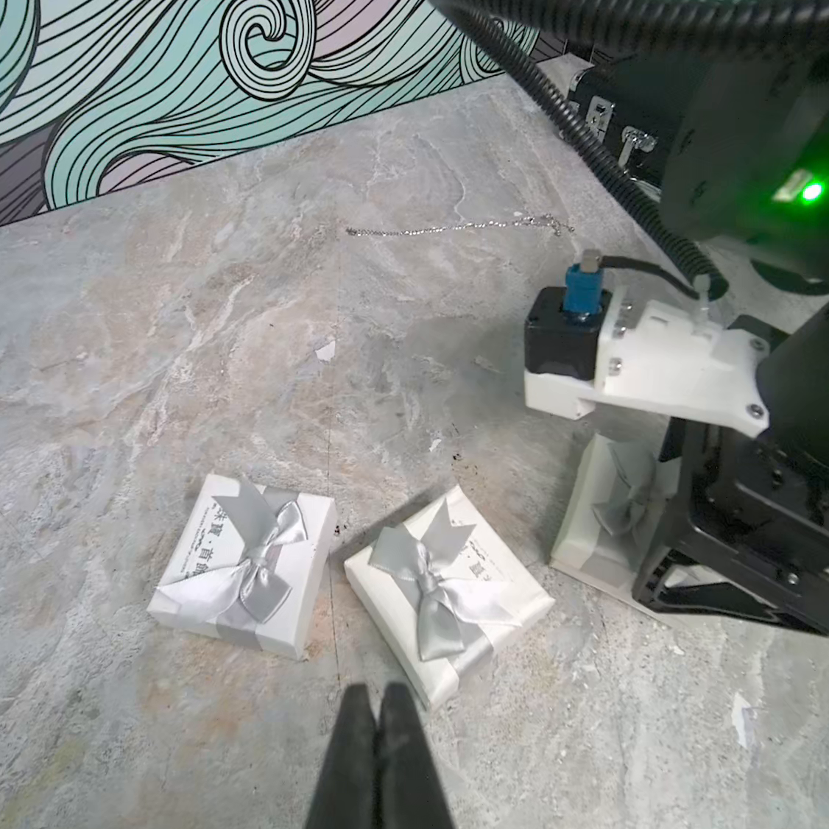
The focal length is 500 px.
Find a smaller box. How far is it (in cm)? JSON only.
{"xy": [448, 592], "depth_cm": 23.4}
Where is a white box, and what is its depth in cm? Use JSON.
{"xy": [213, 543], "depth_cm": 25.4}
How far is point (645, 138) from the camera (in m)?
0.475
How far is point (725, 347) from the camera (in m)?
0.191
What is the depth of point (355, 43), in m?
0.583
